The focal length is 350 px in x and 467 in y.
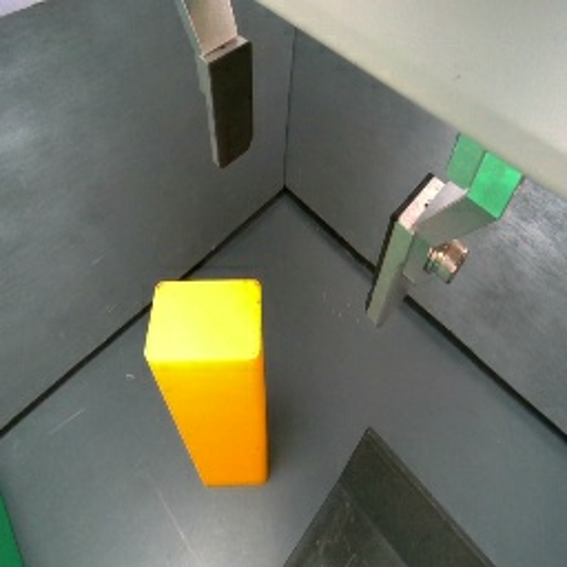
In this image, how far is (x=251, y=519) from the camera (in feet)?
0.836

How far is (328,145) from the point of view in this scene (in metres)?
0.342

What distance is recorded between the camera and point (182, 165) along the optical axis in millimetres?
345

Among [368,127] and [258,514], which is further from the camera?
[368,127]

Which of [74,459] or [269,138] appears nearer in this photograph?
[74,459]

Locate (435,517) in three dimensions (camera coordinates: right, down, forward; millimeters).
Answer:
(103, 113, 223)

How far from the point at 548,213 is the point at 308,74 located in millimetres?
214

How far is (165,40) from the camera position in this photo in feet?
1.075

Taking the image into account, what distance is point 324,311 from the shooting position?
340mm

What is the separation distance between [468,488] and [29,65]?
425 millimetres

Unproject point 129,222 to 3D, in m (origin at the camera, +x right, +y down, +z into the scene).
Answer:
(-0.137, -0.044, 0.323)

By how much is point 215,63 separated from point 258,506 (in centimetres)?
22.7

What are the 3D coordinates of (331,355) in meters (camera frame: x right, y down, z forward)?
(0.050, 0.048, 0.318)

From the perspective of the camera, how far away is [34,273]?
284 mm

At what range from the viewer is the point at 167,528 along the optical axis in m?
0.251

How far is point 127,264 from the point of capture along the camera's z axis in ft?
1.061

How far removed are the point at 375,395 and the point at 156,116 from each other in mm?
279

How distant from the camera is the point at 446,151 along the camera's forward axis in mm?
255

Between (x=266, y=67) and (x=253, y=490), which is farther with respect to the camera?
(x=266, y=67)

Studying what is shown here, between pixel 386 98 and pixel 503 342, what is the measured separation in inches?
7.12

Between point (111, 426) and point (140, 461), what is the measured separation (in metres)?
0.036

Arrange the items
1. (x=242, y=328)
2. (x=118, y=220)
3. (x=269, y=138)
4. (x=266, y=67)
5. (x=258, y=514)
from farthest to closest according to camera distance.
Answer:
(x=269, y=138)
(x=266, y=67)
(x=118, y=220)
(x=258, y=514)
(x=242, y=328)

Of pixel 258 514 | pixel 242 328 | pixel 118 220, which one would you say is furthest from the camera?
pixel 118 220
